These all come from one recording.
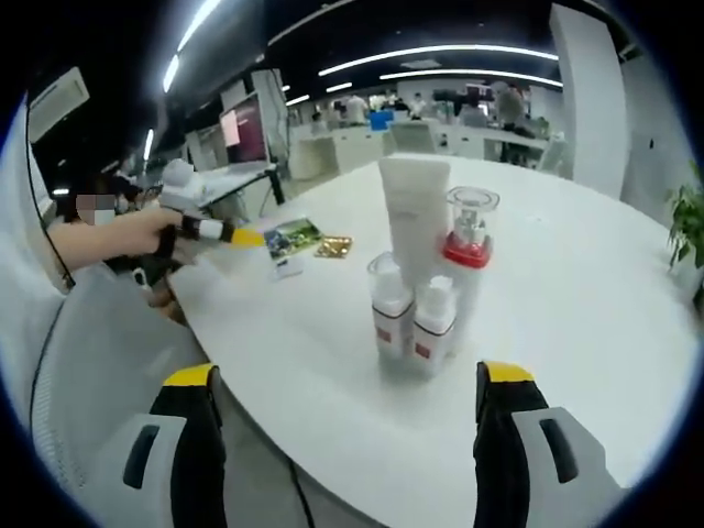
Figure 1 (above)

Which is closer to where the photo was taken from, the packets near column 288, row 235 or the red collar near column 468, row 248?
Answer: the red collar
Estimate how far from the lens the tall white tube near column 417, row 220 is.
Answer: 7.1 inches
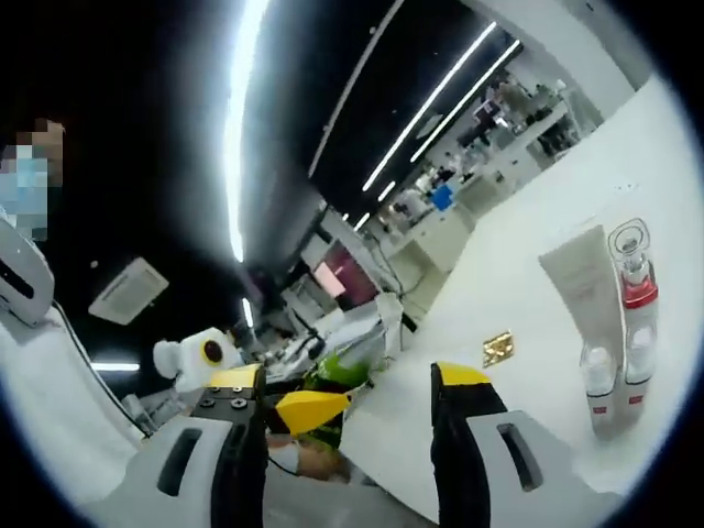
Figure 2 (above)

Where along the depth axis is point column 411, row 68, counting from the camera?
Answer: 104.3 inches
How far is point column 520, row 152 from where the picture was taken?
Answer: 60.9 inches
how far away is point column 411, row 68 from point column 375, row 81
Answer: 30.9 inches
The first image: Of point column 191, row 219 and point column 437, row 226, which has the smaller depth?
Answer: point column 437, row 226
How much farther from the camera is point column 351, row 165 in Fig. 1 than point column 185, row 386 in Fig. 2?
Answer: 107.2 inches
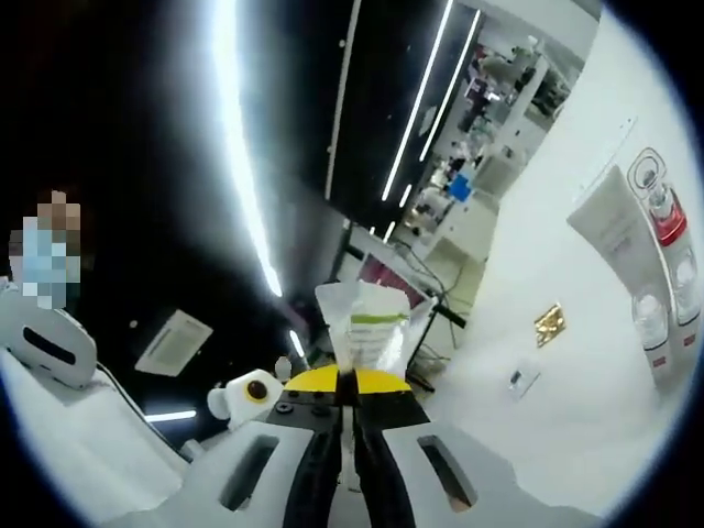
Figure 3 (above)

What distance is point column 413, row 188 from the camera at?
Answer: 202.5 inches
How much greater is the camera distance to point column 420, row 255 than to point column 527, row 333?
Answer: 132.0 inches
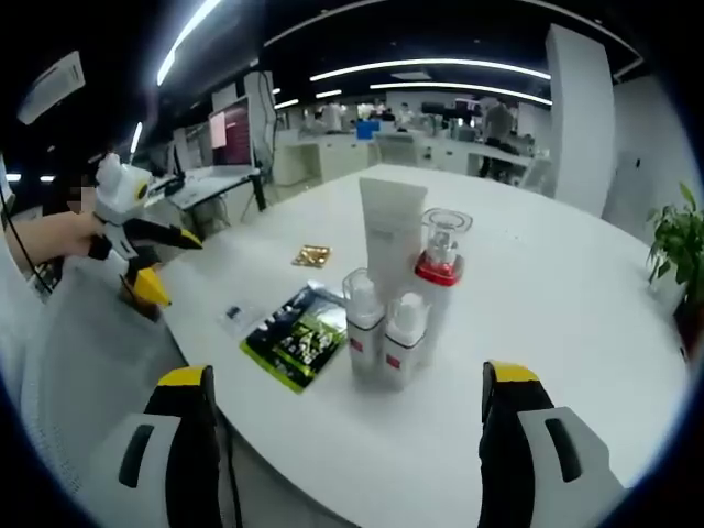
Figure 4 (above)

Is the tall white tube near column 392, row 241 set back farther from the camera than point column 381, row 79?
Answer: no
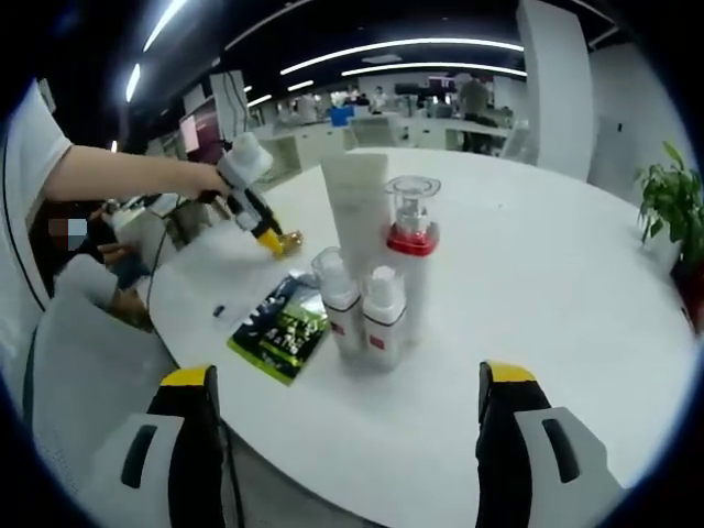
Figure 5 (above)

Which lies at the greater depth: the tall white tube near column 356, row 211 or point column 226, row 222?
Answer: point column 226, row 222
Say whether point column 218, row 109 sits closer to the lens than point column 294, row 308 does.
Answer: no
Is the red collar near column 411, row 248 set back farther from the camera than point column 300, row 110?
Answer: no
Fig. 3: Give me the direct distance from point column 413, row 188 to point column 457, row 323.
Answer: 194.3 inches
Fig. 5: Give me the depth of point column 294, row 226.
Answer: 20.0 inches
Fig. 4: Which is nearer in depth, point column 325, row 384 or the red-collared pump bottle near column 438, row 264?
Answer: the red-collared pump bottle near column 438, row 264
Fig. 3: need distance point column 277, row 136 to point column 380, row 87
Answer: 78.5 inches
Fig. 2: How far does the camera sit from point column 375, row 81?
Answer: 103.2 inches
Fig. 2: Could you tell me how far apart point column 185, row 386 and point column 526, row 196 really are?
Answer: 43.7 inches
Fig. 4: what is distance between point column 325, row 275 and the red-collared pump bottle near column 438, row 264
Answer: 9.9 inches
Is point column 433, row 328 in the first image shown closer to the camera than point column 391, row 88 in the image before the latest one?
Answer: yes
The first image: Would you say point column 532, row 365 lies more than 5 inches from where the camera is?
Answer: yes
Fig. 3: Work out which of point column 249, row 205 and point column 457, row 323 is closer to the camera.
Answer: point column 457, row 323
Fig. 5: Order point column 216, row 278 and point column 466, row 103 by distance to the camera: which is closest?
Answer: point column 216, row 278
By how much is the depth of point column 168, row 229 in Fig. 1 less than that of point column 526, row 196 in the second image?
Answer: 17.4 inches
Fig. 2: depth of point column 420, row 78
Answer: 115.3 inches
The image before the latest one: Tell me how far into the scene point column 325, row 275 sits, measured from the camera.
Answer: 15.7 inches
